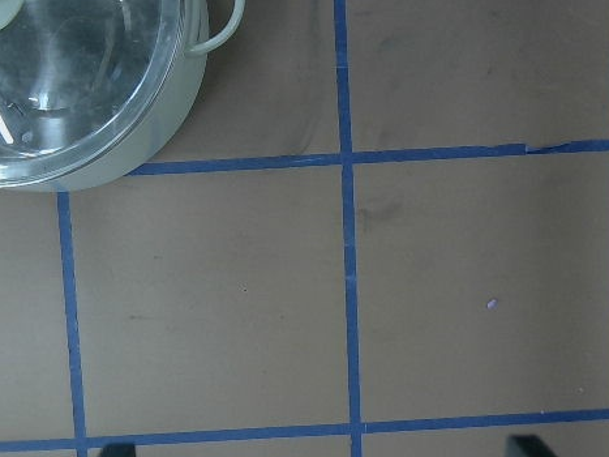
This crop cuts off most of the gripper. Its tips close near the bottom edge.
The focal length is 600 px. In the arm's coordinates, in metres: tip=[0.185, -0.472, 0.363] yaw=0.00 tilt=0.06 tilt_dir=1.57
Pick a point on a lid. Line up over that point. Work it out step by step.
Lid: pixel (48, 46)
Spot straight below the gripper: (287, 280)
Gap right in the image ≈ -0.177 m
Gap up in the image ≈ 0.187 m
Image right, in the arm's axes = (cos(yaw), sin(yaw)) = (cos(0.00), sin(0.00)) = (1.000, 0.000)
Image up, in the arm's axes = (-sin(yaw), cos(yaw)) = (0.000, 1.000)
Move = gap right × image right + gap up × image up = -0.177 × (1.000, 0.000) + 0.187 × (0.000, 1.000) = (-0.177, 0.187) m
Goal = tip + move = (0.185, -0.472) + (-0.177, 0.187) = (0.008, -0.285) m
Distance to move = √((-0.177)² + 0.187²) = 0.257 m
Already lined up (within 0.02 m)? 0.257 ≥ 0.02, so no
